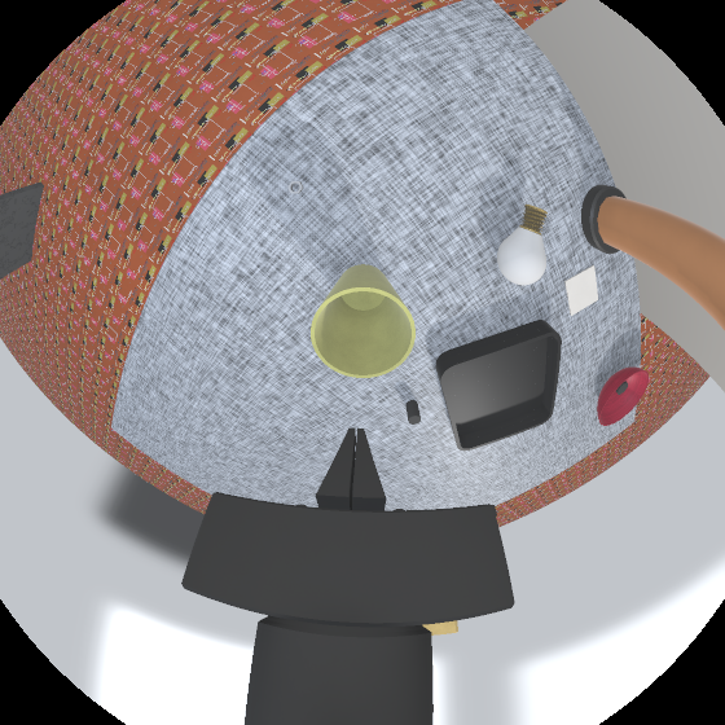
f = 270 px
The nut at pixel (291, 184) has a depth from the camera of 212 mm.
Comparing the tile at pixel (581, 290) and the bowl at pixel (620, 401), the more distant object is the bowl.
Relative to the camera, the point at (633, 254) sits at a depth of 164 mm.
Checking the bulb at pixel (524, 250) against the cap at pixel (413, 412), the one with less depth is the bulb.
The distance from the tile at pixel (581, 290) to the tray at pixel (500, 383) is 183 mm.
Looking at the point at (187, 236) and the tray at pixel (500, 383), the one further back is the tray at pixel (500, 383).
The camera sees the point at (614, 354) at a depth of 331 mm.
Between the cup at pixel (363, 325) and the point at (581, 436), the lens is nearest to the cup at pixel (363, 325).
